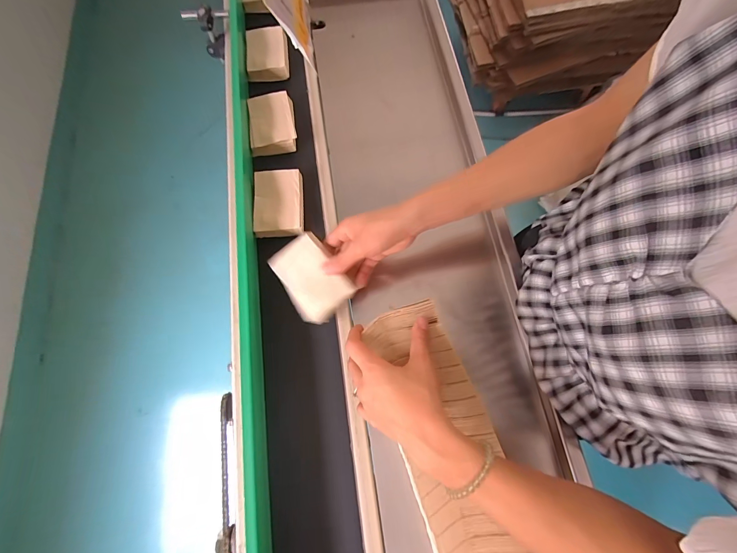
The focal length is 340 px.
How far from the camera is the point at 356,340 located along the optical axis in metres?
0.375

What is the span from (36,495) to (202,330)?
0.851 metres

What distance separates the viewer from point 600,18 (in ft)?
4.200

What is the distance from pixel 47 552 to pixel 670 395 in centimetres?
197.5

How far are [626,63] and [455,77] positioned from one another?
1060mm

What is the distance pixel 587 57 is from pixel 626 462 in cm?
162.3

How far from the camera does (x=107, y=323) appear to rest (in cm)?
149.5

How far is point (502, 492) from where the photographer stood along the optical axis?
27.3 centimetres

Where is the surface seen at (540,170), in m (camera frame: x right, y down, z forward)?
(0.188, -0.117, 0.369)

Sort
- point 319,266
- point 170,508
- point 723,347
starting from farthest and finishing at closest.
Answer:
point 170,508 > point 319,266 > point 723,347

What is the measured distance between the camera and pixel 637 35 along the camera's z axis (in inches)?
52.51

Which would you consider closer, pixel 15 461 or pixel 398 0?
pixel 398 0

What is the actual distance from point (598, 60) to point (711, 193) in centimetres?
166.7

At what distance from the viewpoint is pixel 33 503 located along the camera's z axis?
4.194ft

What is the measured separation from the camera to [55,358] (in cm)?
136.0

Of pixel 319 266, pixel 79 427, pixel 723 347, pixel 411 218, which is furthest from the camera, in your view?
pixel 79 427

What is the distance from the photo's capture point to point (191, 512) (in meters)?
1.667

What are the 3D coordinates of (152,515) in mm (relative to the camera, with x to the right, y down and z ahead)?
(-992, 1101, 1546)

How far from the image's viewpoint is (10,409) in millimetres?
1260

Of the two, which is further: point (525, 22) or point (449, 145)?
point (525, 22)

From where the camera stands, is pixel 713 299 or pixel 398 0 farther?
pixel 398 0

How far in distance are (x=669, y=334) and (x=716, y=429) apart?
0.172ft

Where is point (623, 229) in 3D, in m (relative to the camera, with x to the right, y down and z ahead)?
(0.173, -0.032, 0.228)
